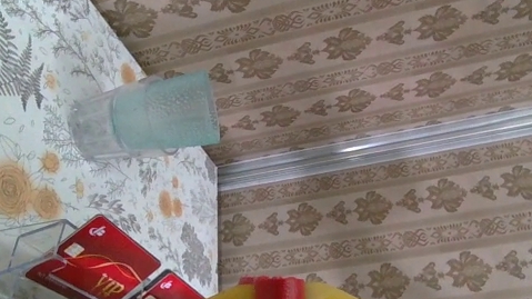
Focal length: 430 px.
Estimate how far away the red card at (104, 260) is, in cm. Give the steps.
Physical size ~ 5.5 cm
Edge pixels: (63, 295), (131, 238)
Apparent size = sqrt((131 - 63)**2 + (295 - 238)**2) = 89 px
Distance = focal length * physical size / apparent size = 430 * 5.5 / 89 = 26.6 cm
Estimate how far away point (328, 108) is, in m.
0.772
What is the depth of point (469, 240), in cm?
74.7
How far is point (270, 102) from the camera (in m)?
0.743
